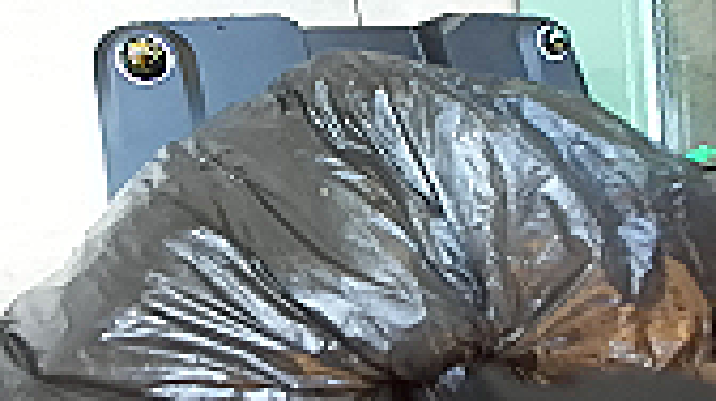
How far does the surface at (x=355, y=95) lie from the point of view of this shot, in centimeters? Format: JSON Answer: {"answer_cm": 14.8}
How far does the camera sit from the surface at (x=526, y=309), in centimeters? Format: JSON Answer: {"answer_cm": 11.5}
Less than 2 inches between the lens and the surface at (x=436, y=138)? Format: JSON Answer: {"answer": false}
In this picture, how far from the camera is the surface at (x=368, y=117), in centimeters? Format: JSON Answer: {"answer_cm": 14.2}
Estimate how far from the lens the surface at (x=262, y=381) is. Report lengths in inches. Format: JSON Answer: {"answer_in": 4.2}
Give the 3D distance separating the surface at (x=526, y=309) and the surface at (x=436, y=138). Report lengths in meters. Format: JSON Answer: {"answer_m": 0.061}
